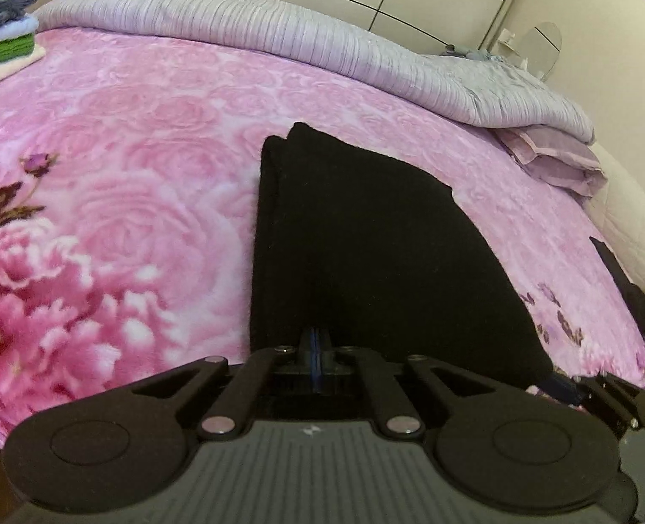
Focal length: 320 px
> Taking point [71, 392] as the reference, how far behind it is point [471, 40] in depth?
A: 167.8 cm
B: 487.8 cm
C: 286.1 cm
A
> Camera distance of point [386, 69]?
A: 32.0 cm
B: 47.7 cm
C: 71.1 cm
C
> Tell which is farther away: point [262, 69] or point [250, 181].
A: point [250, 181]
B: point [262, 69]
B
